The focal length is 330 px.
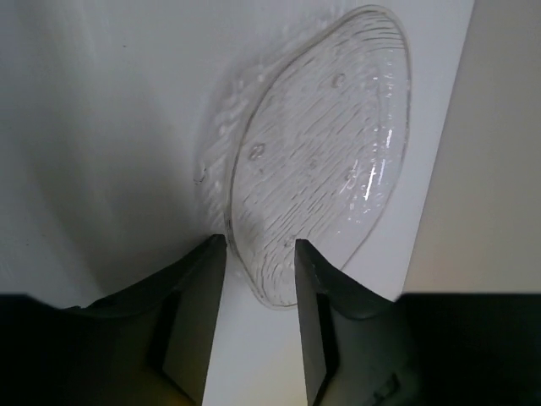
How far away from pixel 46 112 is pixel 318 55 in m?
0.112

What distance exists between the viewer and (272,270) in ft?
0.619

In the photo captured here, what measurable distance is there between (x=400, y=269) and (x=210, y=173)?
1.085 ft

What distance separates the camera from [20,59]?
0.077 meters

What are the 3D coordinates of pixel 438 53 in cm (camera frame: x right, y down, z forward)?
(12.6, -11.5, 24.7)

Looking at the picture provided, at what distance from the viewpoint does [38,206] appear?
3.60 inches

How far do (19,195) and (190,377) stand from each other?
0.068m

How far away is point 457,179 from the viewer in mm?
338

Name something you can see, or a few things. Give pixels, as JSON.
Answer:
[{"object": "ribbed clear plate", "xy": [322, 152]}]

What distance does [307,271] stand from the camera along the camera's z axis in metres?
0.099

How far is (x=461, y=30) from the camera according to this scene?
0.265 metres

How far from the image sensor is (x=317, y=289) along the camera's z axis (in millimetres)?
86

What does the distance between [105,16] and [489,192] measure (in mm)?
351

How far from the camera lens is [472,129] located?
12.20 inches

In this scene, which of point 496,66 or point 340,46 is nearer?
point 340,46

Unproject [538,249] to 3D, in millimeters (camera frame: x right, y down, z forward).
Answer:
(254, 42, 312)

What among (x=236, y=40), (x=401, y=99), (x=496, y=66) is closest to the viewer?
(x=236, y=40)

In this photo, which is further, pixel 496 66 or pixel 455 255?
pixel 455 255
